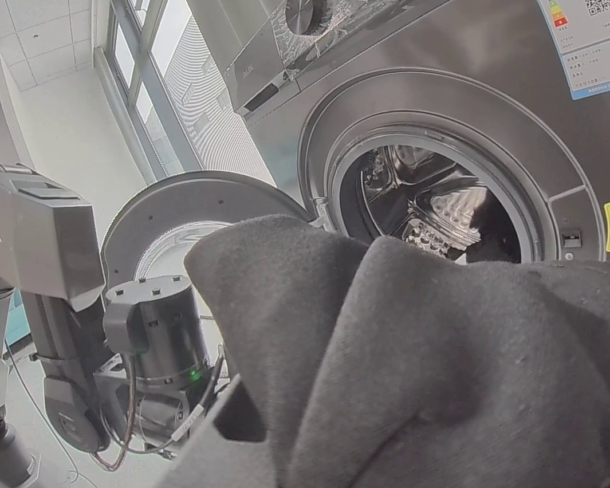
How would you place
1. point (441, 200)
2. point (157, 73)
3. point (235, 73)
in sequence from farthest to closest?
point (157, 73) > point (441, 200) > point (235, 73)

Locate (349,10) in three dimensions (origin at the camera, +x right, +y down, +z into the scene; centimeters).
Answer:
(4.6, -23.4, 23.9)

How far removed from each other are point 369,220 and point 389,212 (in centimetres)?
14.2

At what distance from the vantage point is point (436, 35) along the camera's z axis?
0.678 feet

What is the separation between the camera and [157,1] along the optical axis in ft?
5.179

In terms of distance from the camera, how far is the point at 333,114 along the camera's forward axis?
0.370m

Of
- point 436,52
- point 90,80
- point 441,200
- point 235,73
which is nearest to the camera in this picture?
point 436,52

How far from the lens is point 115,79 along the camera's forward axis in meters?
3.024

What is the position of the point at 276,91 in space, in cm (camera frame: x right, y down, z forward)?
(-4.4, -23.1, 41.3)

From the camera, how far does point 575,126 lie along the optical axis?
0.173 m

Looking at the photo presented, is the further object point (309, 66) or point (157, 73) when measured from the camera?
point (157, 73)

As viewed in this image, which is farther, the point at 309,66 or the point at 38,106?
the point at 38,106

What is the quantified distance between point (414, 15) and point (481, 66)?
3.04 inches

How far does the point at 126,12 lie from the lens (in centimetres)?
196.1

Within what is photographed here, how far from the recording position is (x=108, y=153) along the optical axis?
3.198 meters

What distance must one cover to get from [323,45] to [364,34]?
0.196 feet

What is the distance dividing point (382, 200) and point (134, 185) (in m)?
3.674

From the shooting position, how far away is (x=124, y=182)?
3.360m

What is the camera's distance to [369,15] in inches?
9.10

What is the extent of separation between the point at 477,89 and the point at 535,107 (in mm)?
54

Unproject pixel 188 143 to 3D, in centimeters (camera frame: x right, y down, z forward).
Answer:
(-110.7, -90.6, 256.3)

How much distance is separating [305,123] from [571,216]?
35.4 cm

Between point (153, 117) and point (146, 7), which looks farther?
point (153, 117)
